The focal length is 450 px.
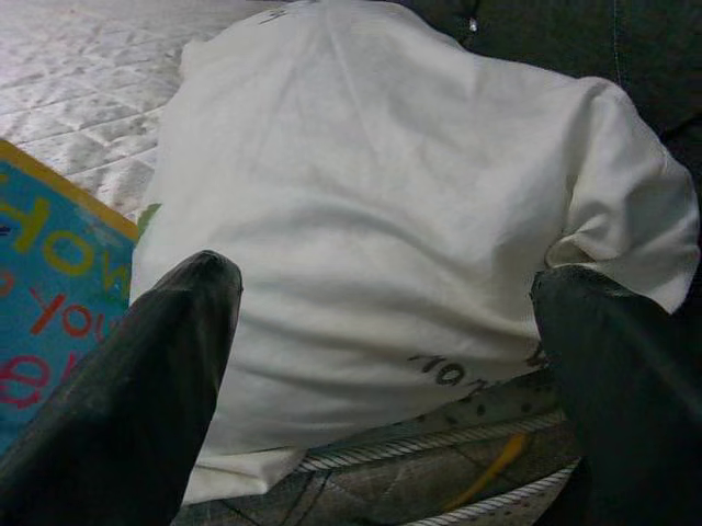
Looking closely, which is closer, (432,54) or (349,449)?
(349,449)

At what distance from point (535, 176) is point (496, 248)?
41 mm

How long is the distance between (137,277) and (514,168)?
0.223 meters

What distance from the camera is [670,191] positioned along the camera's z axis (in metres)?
0.213

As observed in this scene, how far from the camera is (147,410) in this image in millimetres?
60

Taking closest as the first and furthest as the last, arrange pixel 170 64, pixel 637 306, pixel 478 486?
pixel 637 306 < pixel 478 486 < pixel 170 64

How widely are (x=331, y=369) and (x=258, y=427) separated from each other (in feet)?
0.184

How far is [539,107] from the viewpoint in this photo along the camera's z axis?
0.245m

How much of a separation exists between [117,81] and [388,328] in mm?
716

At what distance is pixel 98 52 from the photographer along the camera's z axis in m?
0.822

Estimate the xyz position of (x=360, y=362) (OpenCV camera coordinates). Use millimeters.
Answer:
(5, 51, 223)

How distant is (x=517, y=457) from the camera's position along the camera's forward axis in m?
0.312

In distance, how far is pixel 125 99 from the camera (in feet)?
2.193

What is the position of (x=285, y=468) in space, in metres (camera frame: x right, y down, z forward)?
(-0.037, 0.118, 0.252)

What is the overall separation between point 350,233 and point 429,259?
0.041 metres

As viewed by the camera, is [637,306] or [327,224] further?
[327,224]

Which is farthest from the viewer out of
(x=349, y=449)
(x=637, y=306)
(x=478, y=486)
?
(x=478, y=486)

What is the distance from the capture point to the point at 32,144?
537 millimetres

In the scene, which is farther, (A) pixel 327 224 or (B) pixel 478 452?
(B) pixel 478 452

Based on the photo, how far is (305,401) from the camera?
0.233m

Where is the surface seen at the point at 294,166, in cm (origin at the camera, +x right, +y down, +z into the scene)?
(-3.2, -5.3, 25.4)

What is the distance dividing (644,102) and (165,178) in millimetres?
316

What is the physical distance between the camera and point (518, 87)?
268 mm
